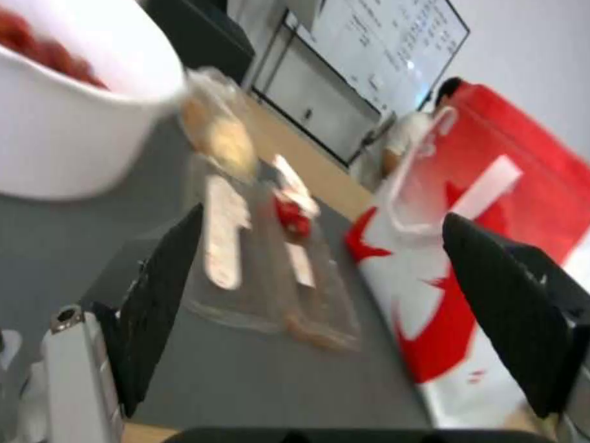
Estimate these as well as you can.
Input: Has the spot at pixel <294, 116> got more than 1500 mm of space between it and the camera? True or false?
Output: true
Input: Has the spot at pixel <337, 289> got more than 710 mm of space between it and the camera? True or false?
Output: false
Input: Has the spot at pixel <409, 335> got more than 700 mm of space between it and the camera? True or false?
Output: false
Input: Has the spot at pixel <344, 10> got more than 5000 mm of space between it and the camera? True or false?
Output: false
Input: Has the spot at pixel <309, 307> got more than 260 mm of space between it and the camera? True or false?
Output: true
